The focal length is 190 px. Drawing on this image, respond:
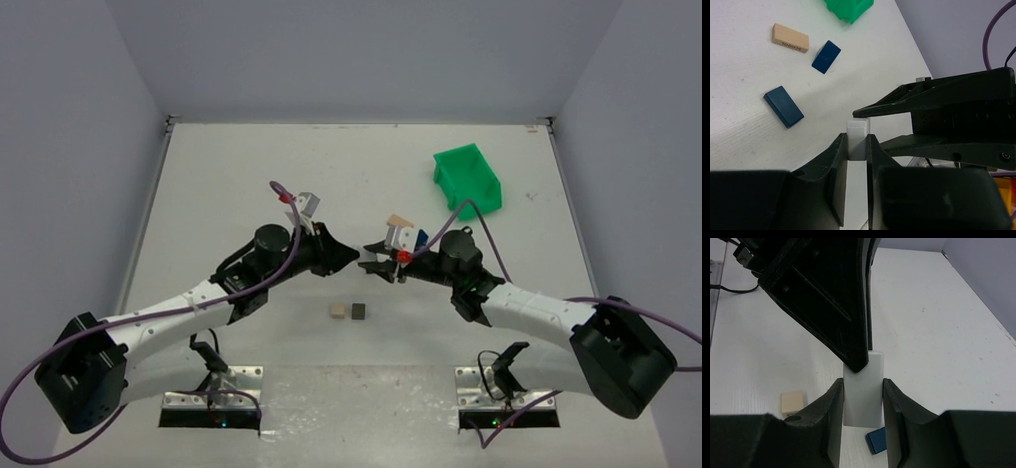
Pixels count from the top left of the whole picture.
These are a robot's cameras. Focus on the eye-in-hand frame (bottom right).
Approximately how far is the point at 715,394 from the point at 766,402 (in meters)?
0.067

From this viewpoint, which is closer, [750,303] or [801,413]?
[801,413]

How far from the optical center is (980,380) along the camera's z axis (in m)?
0.392

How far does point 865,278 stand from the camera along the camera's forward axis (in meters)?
0.122

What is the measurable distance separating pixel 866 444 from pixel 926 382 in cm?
16.5

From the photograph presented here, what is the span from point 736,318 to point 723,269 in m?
0.167

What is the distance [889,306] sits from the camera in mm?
458

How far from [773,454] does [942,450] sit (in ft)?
0.124

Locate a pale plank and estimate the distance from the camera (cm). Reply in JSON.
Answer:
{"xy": [863, 396], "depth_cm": 14.2}

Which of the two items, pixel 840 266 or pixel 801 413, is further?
pixel 840 266

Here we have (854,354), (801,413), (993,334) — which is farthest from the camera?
(993,334)

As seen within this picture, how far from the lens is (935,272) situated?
0.621 m

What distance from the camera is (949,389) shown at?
36.4cm

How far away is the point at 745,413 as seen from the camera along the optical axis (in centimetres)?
25.9

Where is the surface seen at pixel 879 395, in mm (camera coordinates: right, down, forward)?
(10, 30, 142)

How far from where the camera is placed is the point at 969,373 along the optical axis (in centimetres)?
39.6

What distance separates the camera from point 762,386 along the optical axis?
0.281 metres

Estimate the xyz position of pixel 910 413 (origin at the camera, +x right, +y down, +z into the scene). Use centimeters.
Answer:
(1.8, 2.4, 7.8)
